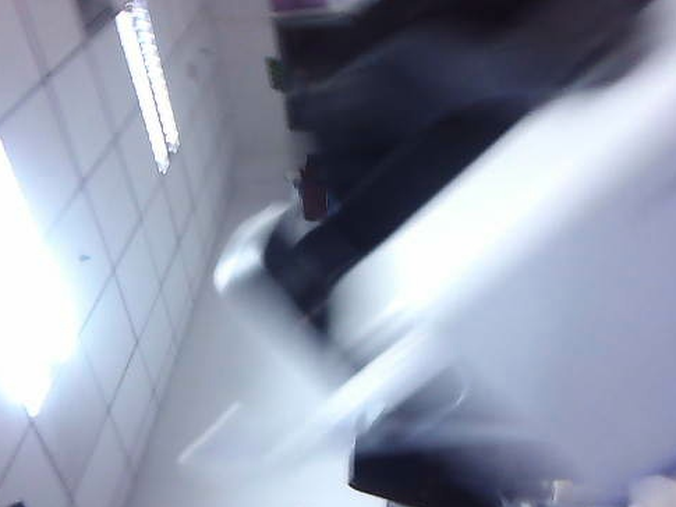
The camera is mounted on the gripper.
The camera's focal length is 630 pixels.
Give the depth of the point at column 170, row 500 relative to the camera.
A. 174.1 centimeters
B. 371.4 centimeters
B
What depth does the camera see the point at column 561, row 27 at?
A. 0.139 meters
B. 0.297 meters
A
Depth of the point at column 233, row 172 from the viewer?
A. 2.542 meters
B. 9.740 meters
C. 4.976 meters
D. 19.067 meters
C
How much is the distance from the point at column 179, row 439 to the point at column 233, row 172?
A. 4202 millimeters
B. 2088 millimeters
B
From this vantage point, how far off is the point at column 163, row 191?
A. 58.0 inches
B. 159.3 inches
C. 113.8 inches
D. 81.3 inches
B
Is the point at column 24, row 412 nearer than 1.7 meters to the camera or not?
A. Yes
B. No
B
